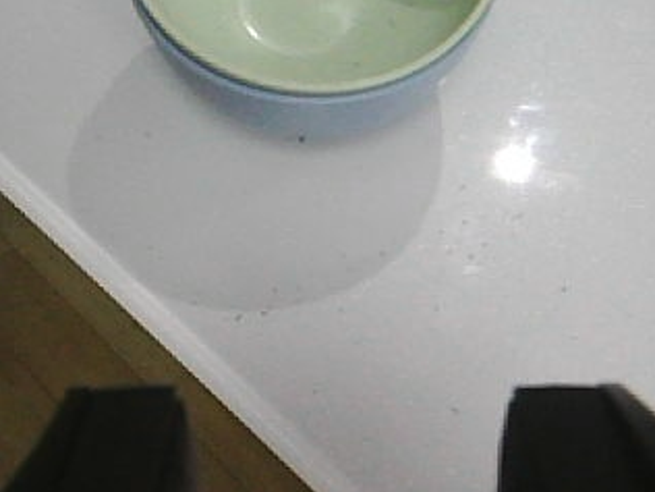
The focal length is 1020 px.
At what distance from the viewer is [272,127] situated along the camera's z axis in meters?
0.36

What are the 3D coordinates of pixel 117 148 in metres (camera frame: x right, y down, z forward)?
(-0.081, -0.037, 0.390)

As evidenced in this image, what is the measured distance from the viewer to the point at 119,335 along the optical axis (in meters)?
1.18

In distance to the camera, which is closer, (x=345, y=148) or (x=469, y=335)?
(x=469, y=335)

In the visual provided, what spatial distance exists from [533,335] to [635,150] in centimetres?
9.0

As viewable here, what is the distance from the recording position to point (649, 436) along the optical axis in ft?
0.33

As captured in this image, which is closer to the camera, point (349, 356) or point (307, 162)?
point (349, 356)

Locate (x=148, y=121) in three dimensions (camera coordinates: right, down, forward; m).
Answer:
(-0.070, -0.049, 0.396)

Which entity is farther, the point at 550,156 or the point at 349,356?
the point at 550,156

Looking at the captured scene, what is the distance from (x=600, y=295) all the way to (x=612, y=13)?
0.13 metres

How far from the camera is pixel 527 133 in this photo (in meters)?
0.40

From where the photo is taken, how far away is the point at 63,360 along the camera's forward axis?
1167 millimetres

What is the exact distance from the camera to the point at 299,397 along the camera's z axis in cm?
34.7

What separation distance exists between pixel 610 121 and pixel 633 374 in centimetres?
10.5

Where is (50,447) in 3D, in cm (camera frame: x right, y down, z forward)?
(-2.6, 1.9, 9.9)

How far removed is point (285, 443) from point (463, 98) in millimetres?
155

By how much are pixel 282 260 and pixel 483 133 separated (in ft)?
0.31

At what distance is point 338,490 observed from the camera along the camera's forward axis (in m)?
0.33

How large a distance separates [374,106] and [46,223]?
130 mm

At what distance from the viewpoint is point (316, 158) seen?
39.0 centimetres

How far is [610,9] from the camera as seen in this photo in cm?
42.8
